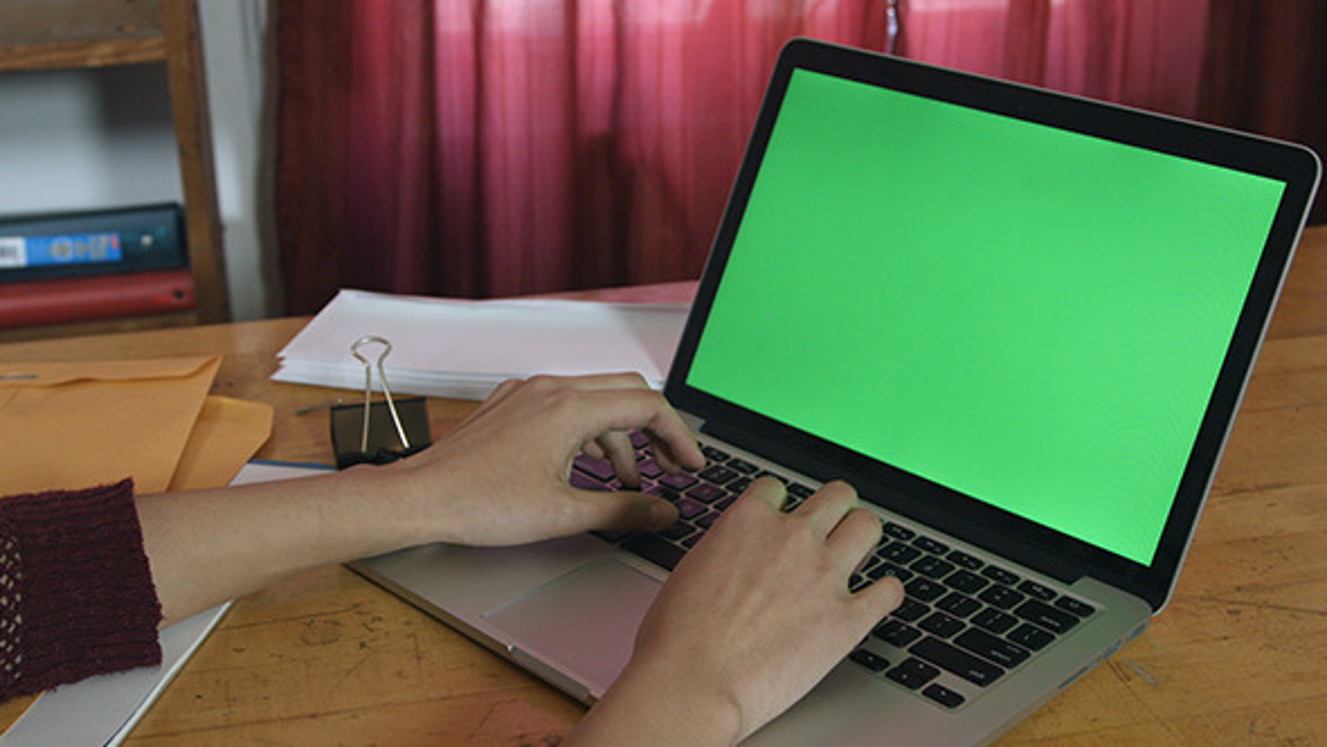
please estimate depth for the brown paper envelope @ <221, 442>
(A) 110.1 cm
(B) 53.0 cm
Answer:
A
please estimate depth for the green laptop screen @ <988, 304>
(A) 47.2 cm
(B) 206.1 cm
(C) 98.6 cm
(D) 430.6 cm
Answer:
C
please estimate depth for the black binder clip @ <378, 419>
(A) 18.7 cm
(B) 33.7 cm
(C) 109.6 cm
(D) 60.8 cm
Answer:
C
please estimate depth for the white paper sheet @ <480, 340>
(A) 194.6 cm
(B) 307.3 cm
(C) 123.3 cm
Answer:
C
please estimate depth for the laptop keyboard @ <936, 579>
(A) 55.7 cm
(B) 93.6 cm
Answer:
B
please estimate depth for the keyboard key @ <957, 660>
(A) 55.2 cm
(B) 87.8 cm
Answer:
B
